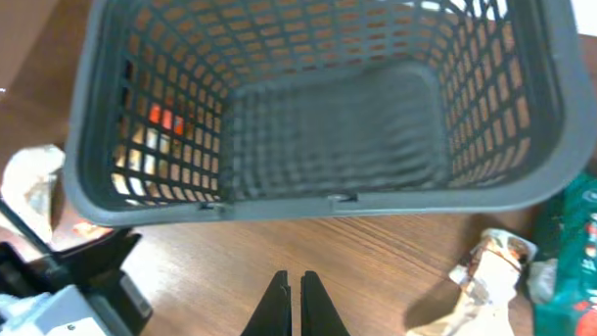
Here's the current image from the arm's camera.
From the viewpoint of this photo, point (x=529, y=17) is 0.246 meters away.
Looking through the camera, point (x=59, y=240) is about 0.628 meters away.
In this image, the depth of point (x=87, y=103) is roughly 0.322 meters.
From the lens, point (x=383, y=133) is about 0.494 meters away.
Point (x=380, y=60) is at a depth of 0.523 meters.
Point (x=235, y=173) is at a depth of 0.536 meters.
The camera is separated from point (x=184, y=120) by 0.460 meters.
